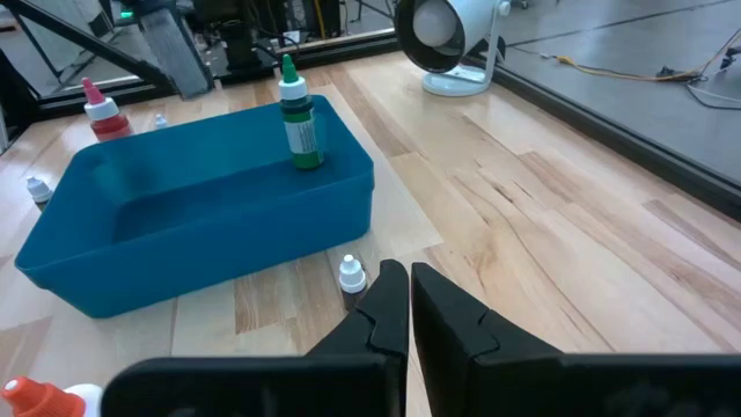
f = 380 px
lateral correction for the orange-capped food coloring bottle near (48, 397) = left
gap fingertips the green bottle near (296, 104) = 12.1 inches
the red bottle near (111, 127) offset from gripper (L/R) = left: 11.2 inches
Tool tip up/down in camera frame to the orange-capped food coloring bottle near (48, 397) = down
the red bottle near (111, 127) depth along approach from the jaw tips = 11.9 inches
